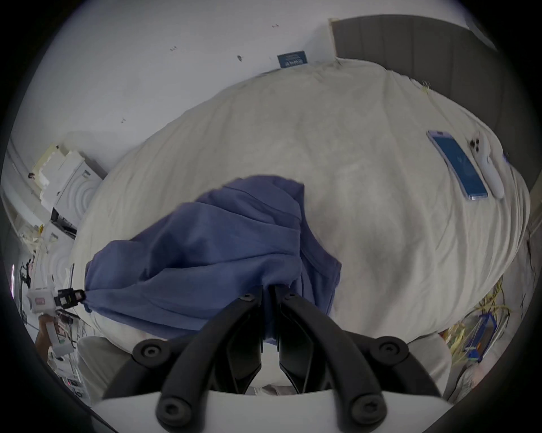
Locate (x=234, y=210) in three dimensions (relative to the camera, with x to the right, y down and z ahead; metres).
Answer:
(-0.036, -0.006, 0.155)

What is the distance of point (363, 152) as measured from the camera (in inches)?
7.56

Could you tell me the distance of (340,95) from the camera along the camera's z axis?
0.290 m

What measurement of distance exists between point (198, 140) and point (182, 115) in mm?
655

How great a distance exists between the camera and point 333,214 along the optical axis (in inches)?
6.44

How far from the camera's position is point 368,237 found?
5.46 inches

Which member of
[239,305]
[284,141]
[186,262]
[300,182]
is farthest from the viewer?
[284,141]

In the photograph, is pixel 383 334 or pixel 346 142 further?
pixel 346 142

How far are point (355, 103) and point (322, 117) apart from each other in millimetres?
98

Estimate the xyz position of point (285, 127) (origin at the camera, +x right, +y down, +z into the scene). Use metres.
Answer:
(0.026, -0.171, 0.275)

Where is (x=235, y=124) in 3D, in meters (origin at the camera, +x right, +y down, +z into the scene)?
(-0.090, -0.228, 0.348)

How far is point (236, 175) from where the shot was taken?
24.3cm

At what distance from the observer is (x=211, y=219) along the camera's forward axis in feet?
0.496

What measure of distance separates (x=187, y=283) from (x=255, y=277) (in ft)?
0.230

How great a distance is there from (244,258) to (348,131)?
249 mm

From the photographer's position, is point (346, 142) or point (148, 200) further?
point (148, 200)

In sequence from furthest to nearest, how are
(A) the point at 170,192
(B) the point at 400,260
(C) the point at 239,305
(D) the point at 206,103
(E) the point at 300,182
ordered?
(D) the point at 206,103, (A) the point at 170,192, (E) the point at 300,182, (B) the point at 400,260, (C) the point at 239,305

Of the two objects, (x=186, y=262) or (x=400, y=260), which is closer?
(x=400, y=260)

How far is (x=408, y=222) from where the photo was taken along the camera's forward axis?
128 mm

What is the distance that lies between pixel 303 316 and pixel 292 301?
1.4 cm

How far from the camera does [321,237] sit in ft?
0.509

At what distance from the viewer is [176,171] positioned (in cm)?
32.1

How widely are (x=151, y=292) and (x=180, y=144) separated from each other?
434 mm
